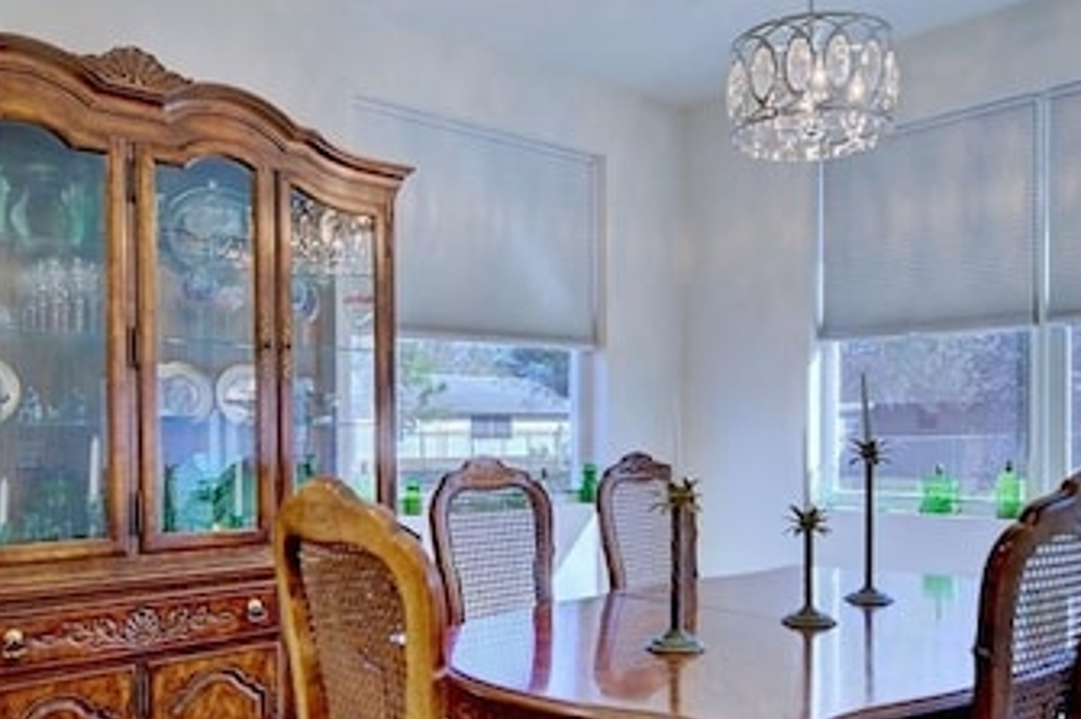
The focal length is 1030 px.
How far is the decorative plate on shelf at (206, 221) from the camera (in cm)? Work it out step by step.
Edge pixels: (159, 219), (253, 219)
Physical span ≈ 27.4 cm
Span in pixels = 253 − 159 = 94 px
Depth = focal length × physical span ÷ span in pixels = 1030 × 27.4 ÷ 94 = 300.2 cm
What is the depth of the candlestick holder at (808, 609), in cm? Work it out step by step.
Edge pixels: (798, 505), (810, 634)
Physical span ≈ 28.7 cm
Span in pixels = √((810 − 798)² + (634 − 505)²) = 130 px
Depth = focal length × physical span ÷ span in pixels = 1030 × 28.7 ÷ 130 = 227.4 cm
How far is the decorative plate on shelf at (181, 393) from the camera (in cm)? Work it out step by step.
Edge pixels: (184, 361), (184, 419)
Physical span ≈ 16.7 cm
Span in pixels = 419 − 361 = 58 px
Depth = focal length × physical span ÷ span in pixels = 1030 × 16.7 ÷ 58 = 296.6 cm
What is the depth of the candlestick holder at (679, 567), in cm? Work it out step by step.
Edge pixels: (676, 479), (675, 657)
Physical span ≈ 36.4 cm
Span in pixels = √((676 − 675)² + (657 − 479)²) = 178 px
Depth = focal length × physical span ÷ span in pixels = 1030 × 36.4 ÷ 178 = 210.6 cm
